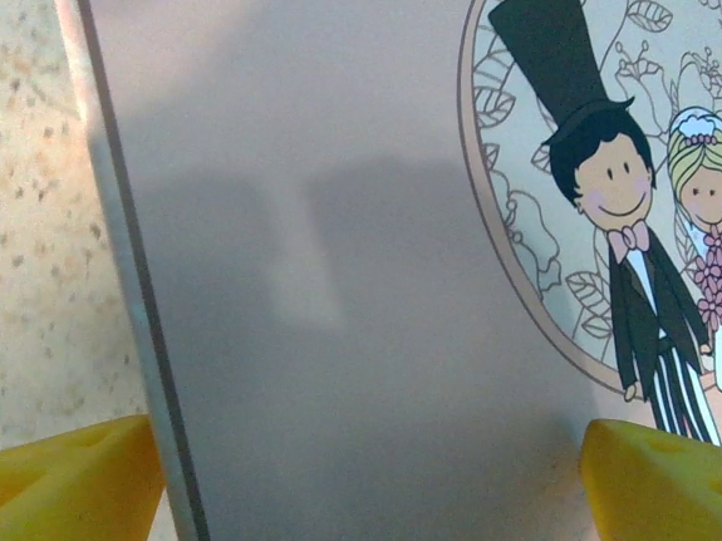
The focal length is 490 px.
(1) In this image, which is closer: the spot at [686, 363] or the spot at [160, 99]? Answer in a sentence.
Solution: Of the spot at [686, 363] and the spot at [160, 99], the one in front from the camera's view is the spot at [160, 99].
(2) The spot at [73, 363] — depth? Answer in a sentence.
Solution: The range from the camera to the spot at [73, 363] is 5.3 inches.
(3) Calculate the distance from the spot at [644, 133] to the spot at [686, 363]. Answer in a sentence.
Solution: The distance separating the spot at [644, 133] and the spot at [686, 363] is roughly 2.1 inches.
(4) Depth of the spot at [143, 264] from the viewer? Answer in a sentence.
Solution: Measured from the camera, the spot at [143, 264] is 2.6 inches away.
